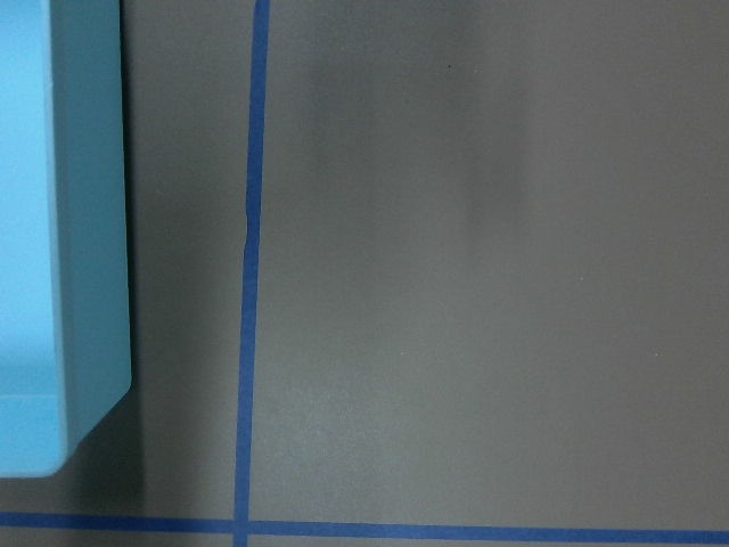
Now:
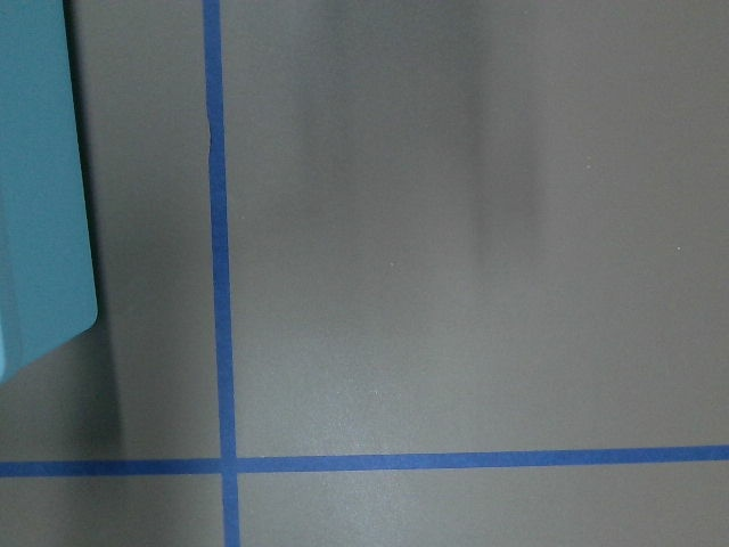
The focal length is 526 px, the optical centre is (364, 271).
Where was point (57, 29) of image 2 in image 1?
[118, 126]
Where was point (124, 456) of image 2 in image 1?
[145, 513]
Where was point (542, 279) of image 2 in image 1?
[536, 374]
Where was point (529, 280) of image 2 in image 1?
[524, 374]
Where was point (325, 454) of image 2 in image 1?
[329, 520]
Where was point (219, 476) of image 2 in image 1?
[230, 537]
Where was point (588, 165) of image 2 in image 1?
[582, 276]
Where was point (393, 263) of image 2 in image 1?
[404, 352]
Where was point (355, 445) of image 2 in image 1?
[358, 514]
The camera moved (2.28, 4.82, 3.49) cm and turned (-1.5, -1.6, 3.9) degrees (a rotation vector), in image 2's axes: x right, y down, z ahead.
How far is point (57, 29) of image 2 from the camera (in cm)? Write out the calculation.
In image 1: (118, 126)
Lens distortion: small
With the camera's turn undone = (118, 126) rotated by (1.5, 1.6, -3.9) degrees = (124, 130)
Shift in y = 130 - 29 = 101 px
Pixels from centre = 130 - 271 = -141 px
Depth = (focal length · move down - pixels from centre · move ahead) / shift = (526 · 4.82 - (-141) · 3.49) / 101 = (2535.32 - (-492.09)) / 101 = 3027.41 / 101 = 30.0 cm
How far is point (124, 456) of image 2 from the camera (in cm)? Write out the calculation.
In image 1: (145, 513)
Lens distortion: small
With the camera's turn undone = (145, 513) rotated by (1.5, 1.6, -3.9) degrees = (181, 508)
Shift in x = 181 - 124 = 57 px
Pixels from centre = 181 - 364 = -183 px
Depth = (focal length · move right - pixels from centre · move ahead) / shift = (526 · 2.28 - (-183) · 3.49) / 57 = (1199.28 - (-638.67)) / 57 = 1837.95 / 57 = 32.2 cm
